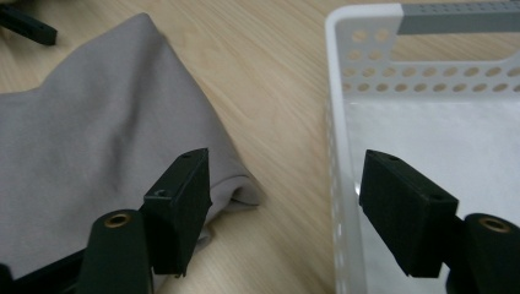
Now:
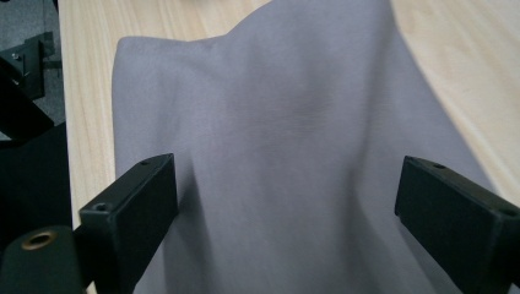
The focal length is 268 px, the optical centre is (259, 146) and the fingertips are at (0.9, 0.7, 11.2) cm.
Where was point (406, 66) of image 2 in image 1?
[171, 66]
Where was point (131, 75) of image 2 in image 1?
out of view
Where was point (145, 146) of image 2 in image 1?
out of view
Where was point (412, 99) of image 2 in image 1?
[174, 85]
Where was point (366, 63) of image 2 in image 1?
[133, 71]
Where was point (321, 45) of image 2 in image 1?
[104, 69]
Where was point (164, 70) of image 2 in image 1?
out of view
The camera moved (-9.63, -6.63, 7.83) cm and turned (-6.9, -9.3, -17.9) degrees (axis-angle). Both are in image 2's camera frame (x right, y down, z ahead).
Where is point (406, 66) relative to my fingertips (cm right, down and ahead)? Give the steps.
Same point in image 1: (171, 66)
Lens distortion: small
Without the rotation = (171, 66) rotated by (6.9, 9.3, 17.9) degrees = (247, 16)
Shift in x = 247 - 406 = -159 px
Pixels from centre = 247 - 259 = -12 px
Depth = (focal length * move right - pixels from centre * move ahead) / shift = (268 * (-9.63) - (-12) * 7.83) / (-159) = (-2580.84 - (-93.96)) / (-159) = -2486.88 / (-159) = 15.6 cm
Right of the camera = (x - centre x) * depth / focal length = (406 - 259) * 15.6 / 268 = 8.6 cm
Down from the camera = (y - centre y) * depth / focal length = (66 - 146) * 15.6 / 268 = -4.7 cm
Offset = (right, down, depth) - fingertips = (8.6, -4.7, 15.6) - (0.9, 0.7, 11.2) = (7.7, -5.4, 4.4) cm
Between the fingers? no
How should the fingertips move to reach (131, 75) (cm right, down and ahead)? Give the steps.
Same point in image 1: out of view, so can't triangulate
Depth by eye ≈ 14.9 cm
Right of the camera = (x - centre x) * depth / focal length = (131 - 259) * 14.9 / 268 = -7.1 cm
Down from the camera = (y - centre y) * depth / focal length = (75 - 146) * 14.9 / 268 = -3.9 cm
Offset = (right, down, depth) - fingertips = (-7.1, -3.9, 14.9) - (0.9, 0.7, 11.2) = (-8.0, -4.6, 3.7) cm
Between the fingers? no
